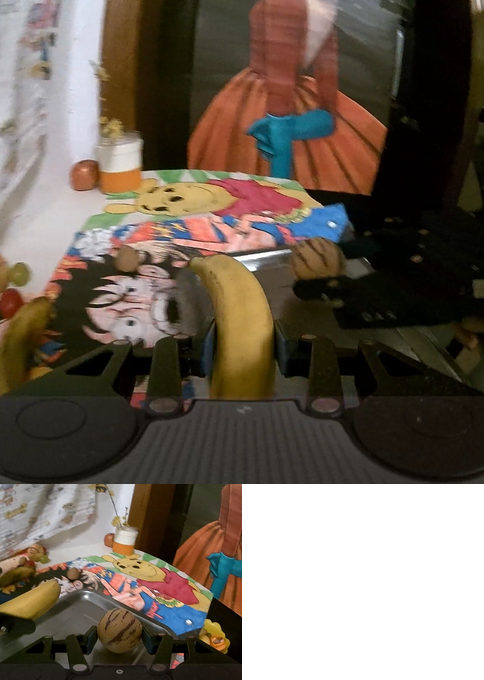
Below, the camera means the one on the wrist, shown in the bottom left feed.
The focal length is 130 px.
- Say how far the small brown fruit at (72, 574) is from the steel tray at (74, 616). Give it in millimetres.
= 119
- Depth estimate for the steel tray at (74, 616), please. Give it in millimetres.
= 201
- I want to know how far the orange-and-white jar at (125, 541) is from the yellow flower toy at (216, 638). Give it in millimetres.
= 522
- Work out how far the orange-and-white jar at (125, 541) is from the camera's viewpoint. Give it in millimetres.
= 462
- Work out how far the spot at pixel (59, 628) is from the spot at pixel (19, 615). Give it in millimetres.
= 74
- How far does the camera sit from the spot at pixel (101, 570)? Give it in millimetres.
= 331
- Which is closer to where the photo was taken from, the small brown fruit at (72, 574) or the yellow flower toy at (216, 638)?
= small brown fruit
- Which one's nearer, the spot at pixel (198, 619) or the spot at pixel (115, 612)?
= spot at pixel (115, 612)
